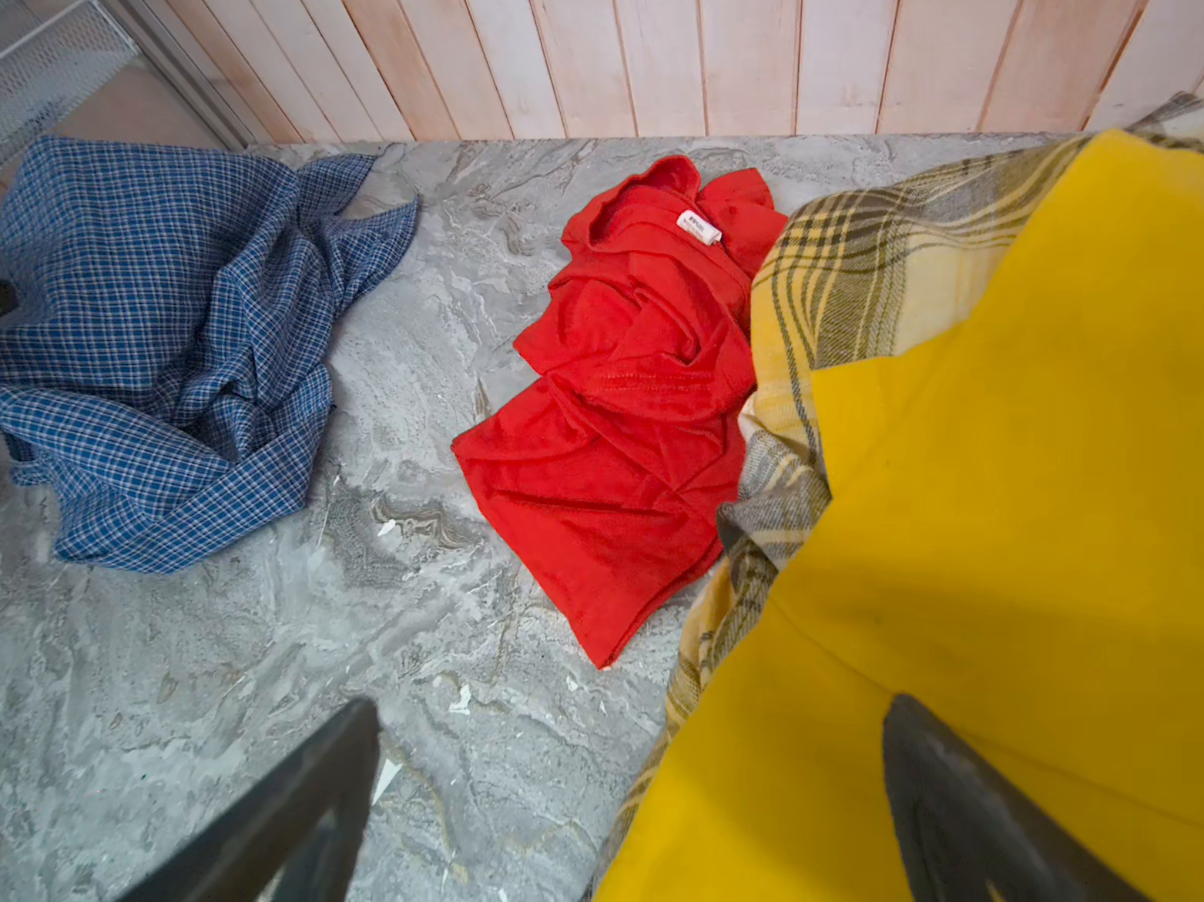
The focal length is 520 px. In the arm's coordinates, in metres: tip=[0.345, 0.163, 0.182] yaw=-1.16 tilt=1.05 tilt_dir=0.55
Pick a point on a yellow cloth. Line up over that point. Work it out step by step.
Yellow cloth: pixel (1077, 560)
Going straight down, the gripper lands at: (689, 747)
Error right in the image ≈ 0.100 m
Error up in the image ≈ 0.030 m
Image right, in the arm's axes = (cos(yaw), sin(yaw)) = (cos(-1.16), sin(-1.16)) = (0.399, -0.917)
Image up, in the arm's axes = (-sin(yaw), cos(yaw)) = (0.917, 0.399)
Move = error right × image right + error up × image up = 0.100 × (0.399, -0.917) + 0.030 × (0.917, 0.399) = (0.067, -0.080) m
Target = tip + move = (0.345, 0.163) + (0.067, -0.080) = (0.412, 0.083) m
Distance to move = √(0.067² + (-0.080)²) = 0.104 m
Lined up before moving (within 0.02 m)? 0.104 ≥ 0.02, so no
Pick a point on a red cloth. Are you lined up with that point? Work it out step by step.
Red cloth: pixel (605, 464)
Going straight down, the gripper lands at: (689, 747)
Error right in the image ≈ -0.051 m
Error up in the image ≈ 0.142 m
Image right, in the arm's axes = (cos(yaw), sin(yaw)) = (cos(-1.16), sin(-1.16)) = (0.399, -0.917)
Image up, in the arm's axes = (-sin(yaw), cos(yaw)) = (0.917, 0.399)
Move = error right × image right + error up × image up = -0.051 × (0.399, -0.917) + 0.142 × (0.917, 0.399) = (0.110, 0.103) m
Target = tip + move = (0.345, 0.163) + (0.110, 0.103) = (0.455, 0.266) m
Distance to move = √(0.110² + 0.103²) = 0.151 m
Lined up (within 0.02 m)? 0.151 ≥ 0.02, so no
